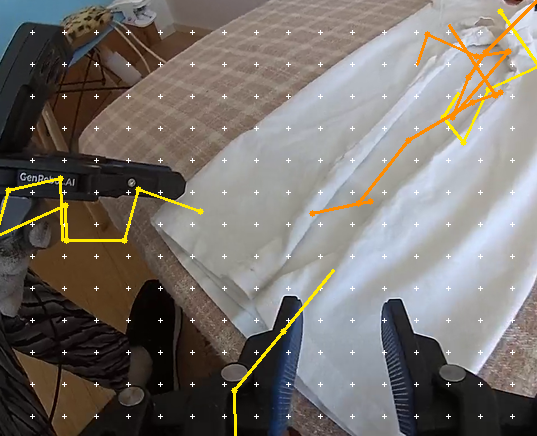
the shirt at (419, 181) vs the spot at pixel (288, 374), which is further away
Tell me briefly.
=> It's the shirt at (419, 181).
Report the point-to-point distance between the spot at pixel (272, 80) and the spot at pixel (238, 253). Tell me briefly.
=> It's about 197 mm.
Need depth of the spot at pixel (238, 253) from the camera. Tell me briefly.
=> Looks like 210 mm.
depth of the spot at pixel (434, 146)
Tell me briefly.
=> Close to 212 mm.
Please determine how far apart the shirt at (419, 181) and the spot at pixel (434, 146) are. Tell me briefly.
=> 35 mm or so.
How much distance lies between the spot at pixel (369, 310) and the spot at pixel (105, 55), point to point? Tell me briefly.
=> My estimate is 825 mm.
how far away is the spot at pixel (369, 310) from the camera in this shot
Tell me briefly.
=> Around 165 mm.
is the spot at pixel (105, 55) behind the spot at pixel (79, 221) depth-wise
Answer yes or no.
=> no
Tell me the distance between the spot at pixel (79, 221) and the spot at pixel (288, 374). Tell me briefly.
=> About 1101 mm.
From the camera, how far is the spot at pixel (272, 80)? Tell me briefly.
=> Somewhere near 326 mm.
